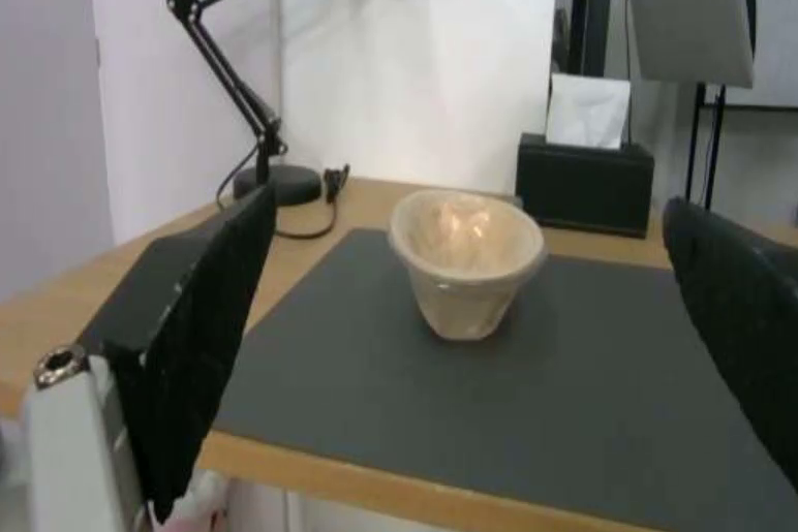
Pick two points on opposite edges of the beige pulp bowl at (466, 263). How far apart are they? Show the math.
Actual span ≈ 14.2 cm
Edge pixels: (393, 212), (514, 296)
Apparent span = √((514 - 393)² + (296 - 212)²) = 147 px
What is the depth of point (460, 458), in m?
0.35
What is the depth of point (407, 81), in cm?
95.1
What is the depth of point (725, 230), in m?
0.11
